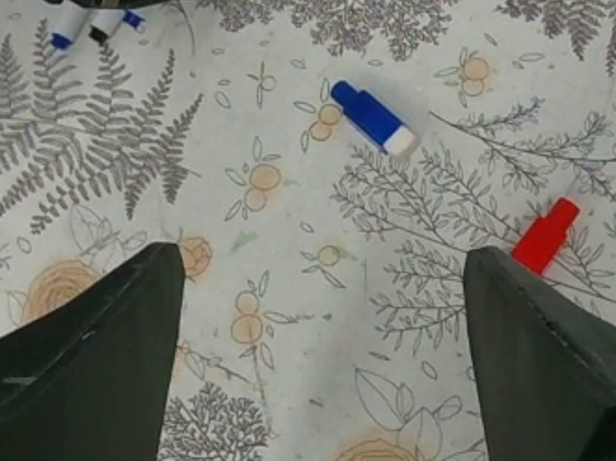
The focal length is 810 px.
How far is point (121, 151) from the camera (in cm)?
34.7
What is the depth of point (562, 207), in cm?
28.6
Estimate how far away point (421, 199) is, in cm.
30.8
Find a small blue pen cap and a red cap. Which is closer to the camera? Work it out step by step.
Small blue pen cap: at (365, 110), depth ≈ 31.4 cm
Red cap: at (540, 246), depth ≈ 28.1 cm
Depths: 28.1 < 31.4
Closer to the camera: red cap
